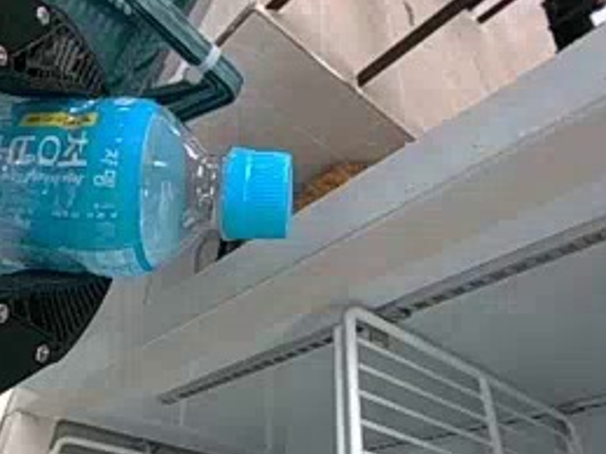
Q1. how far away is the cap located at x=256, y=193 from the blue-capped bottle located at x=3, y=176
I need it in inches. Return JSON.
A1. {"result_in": 3.4}

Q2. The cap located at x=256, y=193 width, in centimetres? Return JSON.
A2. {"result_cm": 2.6}

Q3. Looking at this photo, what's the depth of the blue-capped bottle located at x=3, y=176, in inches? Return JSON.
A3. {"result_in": 6.7}

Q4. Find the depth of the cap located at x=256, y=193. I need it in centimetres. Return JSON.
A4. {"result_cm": 18.5}

